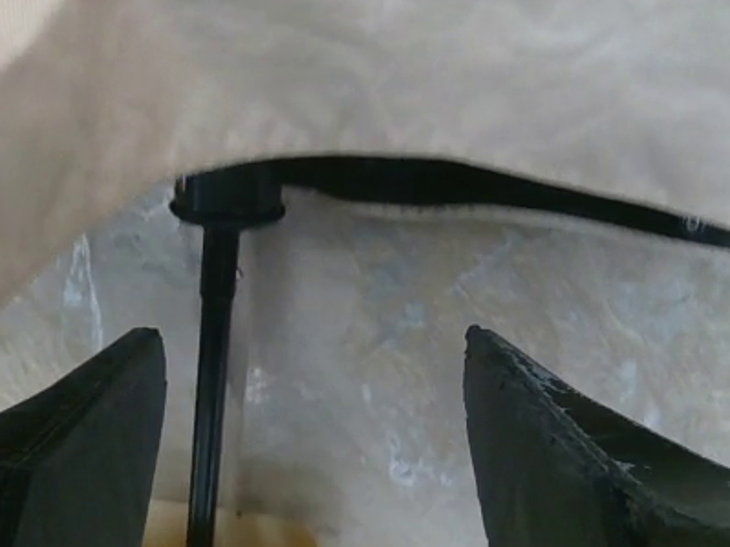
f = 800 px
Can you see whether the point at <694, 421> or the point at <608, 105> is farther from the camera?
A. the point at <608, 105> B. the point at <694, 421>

B. the point at <694, 421>

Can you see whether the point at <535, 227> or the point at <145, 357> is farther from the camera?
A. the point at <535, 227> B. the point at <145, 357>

A. the point at <535, 227>

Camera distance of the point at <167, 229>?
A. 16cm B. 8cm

A. 16cm

